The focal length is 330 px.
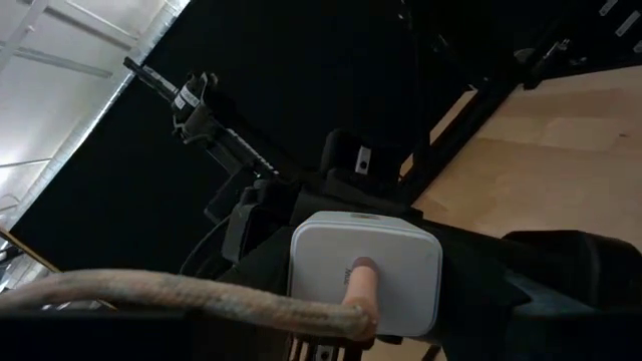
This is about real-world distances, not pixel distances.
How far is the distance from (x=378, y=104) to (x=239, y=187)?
0.791 metres

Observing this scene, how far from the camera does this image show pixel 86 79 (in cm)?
297.9

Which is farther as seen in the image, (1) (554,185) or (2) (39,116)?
(2) (39,116)

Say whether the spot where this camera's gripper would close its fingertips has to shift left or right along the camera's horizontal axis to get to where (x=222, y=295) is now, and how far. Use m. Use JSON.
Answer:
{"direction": "left", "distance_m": 0.029}

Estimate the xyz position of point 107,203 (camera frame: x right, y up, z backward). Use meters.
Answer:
(-0.776, -0.070, -1.160)

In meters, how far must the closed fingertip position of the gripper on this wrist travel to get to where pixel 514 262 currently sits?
0.076

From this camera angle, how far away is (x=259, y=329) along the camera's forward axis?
6.2 cm

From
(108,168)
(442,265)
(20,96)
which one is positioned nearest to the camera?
(442,265)

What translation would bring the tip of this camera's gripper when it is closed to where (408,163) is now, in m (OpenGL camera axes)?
(0.184, 0.064, -0.630)

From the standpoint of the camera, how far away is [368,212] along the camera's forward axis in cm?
18.5

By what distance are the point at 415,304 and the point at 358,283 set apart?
1.8 centimetres

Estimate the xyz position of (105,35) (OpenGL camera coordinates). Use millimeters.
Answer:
(-1913, 1301, -2824)

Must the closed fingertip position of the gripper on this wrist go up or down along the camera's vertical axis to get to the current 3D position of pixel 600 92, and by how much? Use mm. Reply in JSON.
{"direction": "up", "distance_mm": 129}

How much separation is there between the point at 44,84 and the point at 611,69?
3.603 meters

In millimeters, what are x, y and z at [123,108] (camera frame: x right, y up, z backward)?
(-689, 258, -1112)

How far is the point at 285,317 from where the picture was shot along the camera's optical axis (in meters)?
0.060

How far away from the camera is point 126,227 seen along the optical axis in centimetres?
117.6

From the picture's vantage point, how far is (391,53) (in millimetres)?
986

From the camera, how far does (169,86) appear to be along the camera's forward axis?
1066 millimetres

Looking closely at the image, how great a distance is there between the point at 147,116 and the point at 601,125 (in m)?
1.197

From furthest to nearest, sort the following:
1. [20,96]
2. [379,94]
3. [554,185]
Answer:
[20,96] > [379,94] > [554,185]

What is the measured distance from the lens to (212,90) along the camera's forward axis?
441mm

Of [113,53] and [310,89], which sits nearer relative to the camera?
[310,89]

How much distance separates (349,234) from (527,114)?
1.714ft

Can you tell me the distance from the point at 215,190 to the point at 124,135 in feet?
1.196

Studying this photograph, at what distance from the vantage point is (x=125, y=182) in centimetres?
114.7

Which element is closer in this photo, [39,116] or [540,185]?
[540,185]
